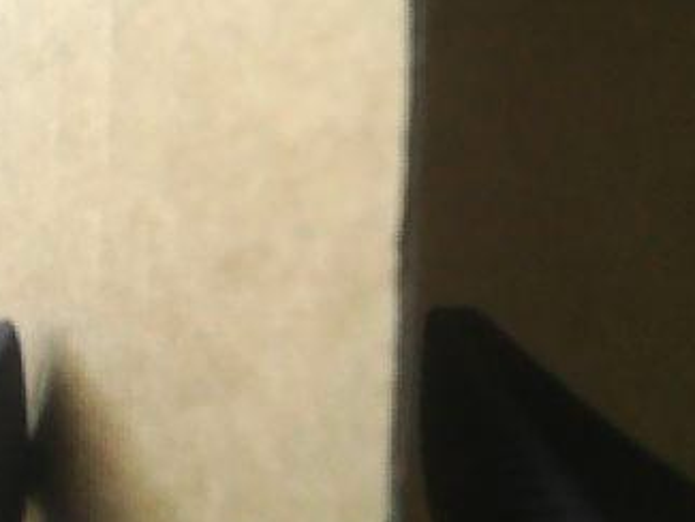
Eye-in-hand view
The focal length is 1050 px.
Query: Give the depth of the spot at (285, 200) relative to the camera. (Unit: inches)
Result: 3.5 in
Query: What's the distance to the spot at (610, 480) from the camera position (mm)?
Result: 87 mm
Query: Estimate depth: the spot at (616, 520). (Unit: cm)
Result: 8.1 cm
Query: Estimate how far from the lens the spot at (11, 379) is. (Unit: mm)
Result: 108 mm
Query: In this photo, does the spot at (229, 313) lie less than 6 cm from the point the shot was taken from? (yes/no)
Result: no
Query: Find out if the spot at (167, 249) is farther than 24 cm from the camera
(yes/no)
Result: no
